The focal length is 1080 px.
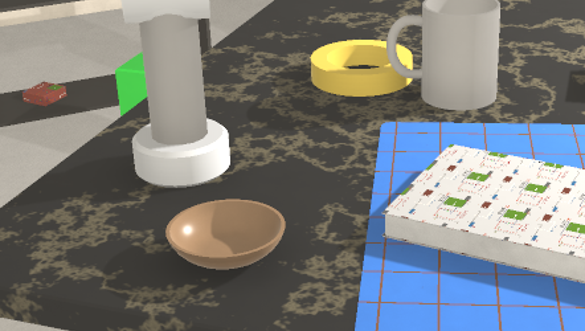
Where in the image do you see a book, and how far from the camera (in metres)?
[540,217], 0.844 metres

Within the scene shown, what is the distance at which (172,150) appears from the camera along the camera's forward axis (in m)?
0.958

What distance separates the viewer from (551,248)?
801 mm

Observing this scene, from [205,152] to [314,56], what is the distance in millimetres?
273

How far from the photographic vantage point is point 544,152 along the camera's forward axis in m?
1.000

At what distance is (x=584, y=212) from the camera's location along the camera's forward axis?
0.849m

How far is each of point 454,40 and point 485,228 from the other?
0.292m

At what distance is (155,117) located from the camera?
96.3 centimetres

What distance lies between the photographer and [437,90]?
1101mm

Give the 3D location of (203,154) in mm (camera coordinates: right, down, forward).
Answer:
(-78, -10, 958)

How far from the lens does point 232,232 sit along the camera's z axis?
88.1 cm

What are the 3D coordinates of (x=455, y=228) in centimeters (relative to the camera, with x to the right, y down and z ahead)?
(12.7, 4.9, 83.5)

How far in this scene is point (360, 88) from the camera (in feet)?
3.737

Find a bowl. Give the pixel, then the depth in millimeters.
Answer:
[225,233], 881 millimeters

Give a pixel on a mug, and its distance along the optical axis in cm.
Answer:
[454, 49], 107.2 cm
